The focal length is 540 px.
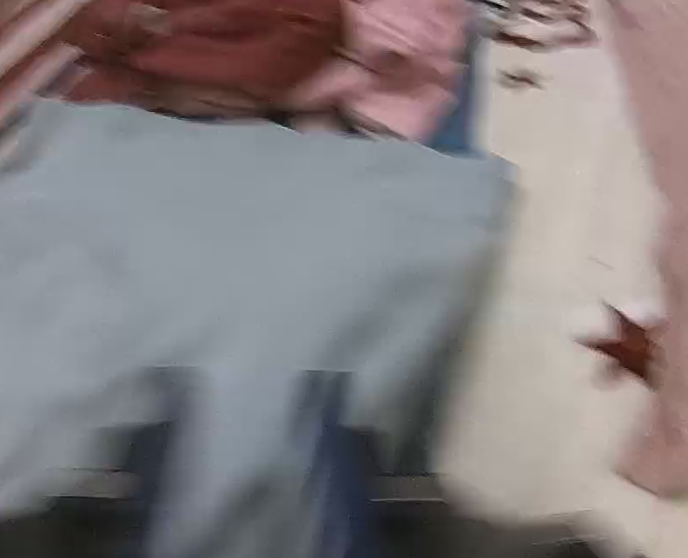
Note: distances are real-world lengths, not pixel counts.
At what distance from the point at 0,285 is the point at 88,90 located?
0.22 m

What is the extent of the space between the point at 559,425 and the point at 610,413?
0.03 meters

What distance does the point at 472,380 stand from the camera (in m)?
0.24

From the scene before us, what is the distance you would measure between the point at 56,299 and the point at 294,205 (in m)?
0.14

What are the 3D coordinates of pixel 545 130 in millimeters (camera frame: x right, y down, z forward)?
(143, -99, 344)

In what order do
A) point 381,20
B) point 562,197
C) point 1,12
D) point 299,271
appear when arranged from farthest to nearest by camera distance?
point 1,12 > point 381,20 > point 562,197 > point 299,271

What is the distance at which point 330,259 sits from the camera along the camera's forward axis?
25.8 centimetres

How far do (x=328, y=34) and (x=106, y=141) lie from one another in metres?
0.18

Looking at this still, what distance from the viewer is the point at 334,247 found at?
0.26 m

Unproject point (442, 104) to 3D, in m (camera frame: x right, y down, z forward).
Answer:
(0.074, -0.123, 0.368)

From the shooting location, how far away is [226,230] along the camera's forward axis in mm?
276

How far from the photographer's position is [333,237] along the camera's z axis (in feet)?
0.88

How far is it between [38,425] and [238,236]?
13.7 cm

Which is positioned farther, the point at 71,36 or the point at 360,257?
the point at 71,36

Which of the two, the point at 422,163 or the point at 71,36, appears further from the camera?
the point at 71,36

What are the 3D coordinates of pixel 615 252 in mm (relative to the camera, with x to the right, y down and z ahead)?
(152, -12, 271)

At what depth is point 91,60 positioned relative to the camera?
38.7cm

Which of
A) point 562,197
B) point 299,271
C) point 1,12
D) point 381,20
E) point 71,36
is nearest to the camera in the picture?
point 299,271

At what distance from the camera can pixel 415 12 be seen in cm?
37.5

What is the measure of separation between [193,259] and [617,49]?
391 mm

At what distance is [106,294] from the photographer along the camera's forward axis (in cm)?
25.0

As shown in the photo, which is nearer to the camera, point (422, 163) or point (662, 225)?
point (662, 225)

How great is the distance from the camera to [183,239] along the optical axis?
0.27 meters
